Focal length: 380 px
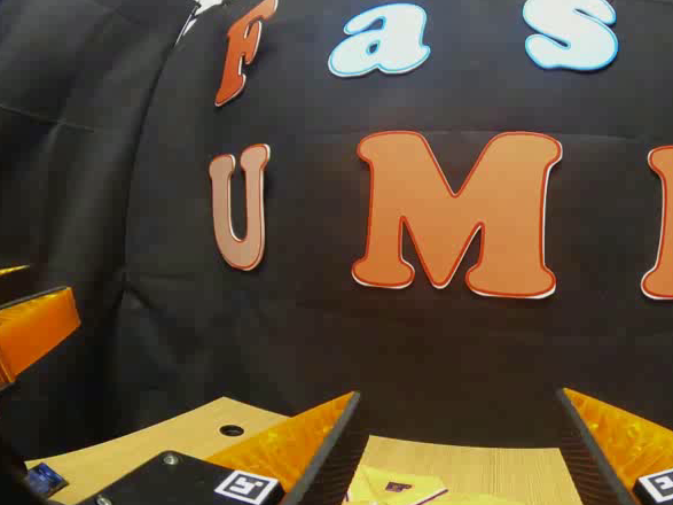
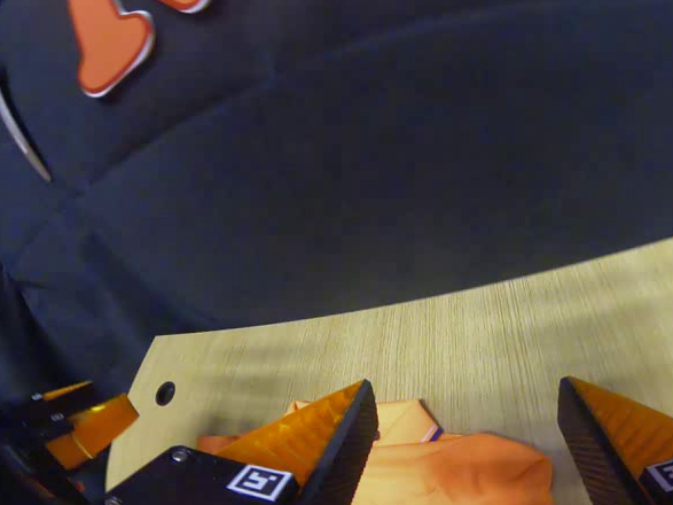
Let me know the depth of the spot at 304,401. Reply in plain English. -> The z-distance from the camera to the spot at 304,401 is 371 mm.
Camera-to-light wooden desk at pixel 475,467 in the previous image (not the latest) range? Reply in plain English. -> Relative to the camera, the light wooden desk at pixel 475,467 in the previous image (not the latest) sits at a depth of 530 mm.
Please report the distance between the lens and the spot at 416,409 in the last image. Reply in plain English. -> The z-distance from the camera to the spot at 416,409 in the last image is 290 mm.
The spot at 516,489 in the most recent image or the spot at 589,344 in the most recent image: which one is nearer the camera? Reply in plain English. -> Between the spot at 516,489 in the most recent image and the spot at 589,344 in the most recent image, the one closer to the camera is the spot at 516,489 in the most recent image.
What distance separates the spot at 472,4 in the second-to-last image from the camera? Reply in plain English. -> The depth of the spot at 472,4 in the second-to-last image is 591 mm.
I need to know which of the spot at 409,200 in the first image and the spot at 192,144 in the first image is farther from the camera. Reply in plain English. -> Of the spot at 409,200 in the first image and the spot at 192,144 in the first image, the one sitting further away is the spot at 192,144 in the first image.
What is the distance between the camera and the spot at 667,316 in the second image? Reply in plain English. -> Relative to the camera, the spot at 667,316 in the second image sits at a depth of 223 mm.
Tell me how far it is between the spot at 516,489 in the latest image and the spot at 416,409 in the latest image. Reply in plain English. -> The distance separating the spot at 516,489 in the latest image and the spot at 416,409 in the latest image is roughly 118 mm.
